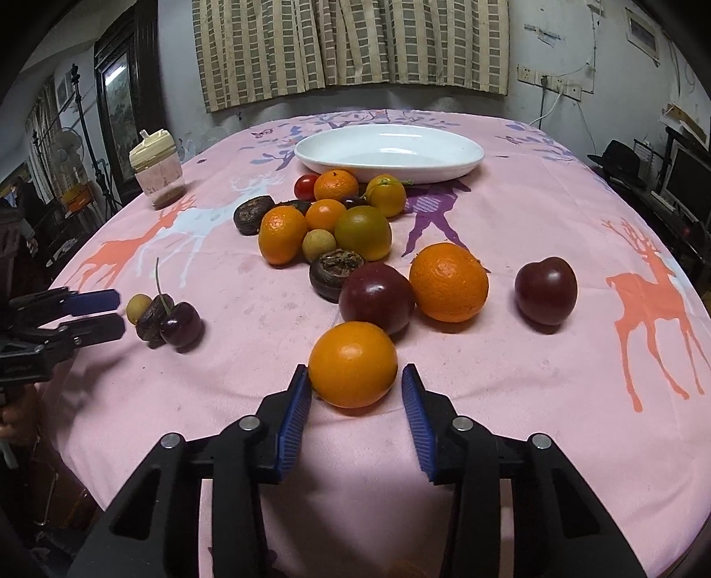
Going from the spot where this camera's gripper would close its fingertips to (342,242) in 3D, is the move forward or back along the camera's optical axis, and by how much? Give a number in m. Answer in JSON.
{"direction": "forward", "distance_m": 0.051}

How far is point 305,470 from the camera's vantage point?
0.088 m

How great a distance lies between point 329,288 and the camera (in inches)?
6.28

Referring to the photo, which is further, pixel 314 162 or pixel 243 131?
pixel 243 131

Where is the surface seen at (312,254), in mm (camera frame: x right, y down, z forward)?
(-31, -33, 183)

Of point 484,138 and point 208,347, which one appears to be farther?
point 484,138

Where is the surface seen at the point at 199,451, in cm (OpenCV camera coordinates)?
(-4.8, 4.5, 6.4)

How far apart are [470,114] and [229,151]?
102.5cm

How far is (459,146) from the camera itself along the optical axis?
345mm

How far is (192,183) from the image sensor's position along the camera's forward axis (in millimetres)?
385

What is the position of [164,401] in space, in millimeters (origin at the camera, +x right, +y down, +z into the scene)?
(-100, 51, 109)

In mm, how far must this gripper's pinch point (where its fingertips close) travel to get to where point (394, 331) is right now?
29

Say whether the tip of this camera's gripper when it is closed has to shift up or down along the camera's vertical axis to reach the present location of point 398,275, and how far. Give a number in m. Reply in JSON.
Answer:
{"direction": "up", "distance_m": 0.050}

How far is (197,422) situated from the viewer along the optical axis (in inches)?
3.98

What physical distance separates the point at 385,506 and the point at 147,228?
41.4 cm

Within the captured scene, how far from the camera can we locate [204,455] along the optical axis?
0.205ft

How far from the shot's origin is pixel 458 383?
12.2cm

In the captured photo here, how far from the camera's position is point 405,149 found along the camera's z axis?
1.216 feet

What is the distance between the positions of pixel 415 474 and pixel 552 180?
0.412 m

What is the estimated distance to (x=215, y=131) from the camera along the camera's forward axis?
1164 mm

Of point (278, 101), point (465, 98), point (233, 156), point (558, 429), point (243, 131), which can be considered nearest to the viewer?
point (558, 429)

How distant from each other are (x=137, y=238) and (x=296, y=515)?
1.243 feet

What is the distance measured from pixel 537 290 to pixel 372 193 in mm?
152

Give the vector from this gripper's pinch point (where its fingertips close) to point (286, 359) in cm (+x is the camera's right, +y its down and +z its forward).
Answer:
(-3.8, -0.7, 1.1)

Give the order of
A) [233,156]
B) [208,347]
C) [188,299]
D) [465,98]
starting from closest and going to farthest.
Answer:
[208,347], [188,299], [233,156], [465,98]

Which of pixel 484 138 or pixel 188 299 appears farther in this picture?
pixel 484 138

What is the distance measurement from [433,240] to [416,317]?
0.280 feet
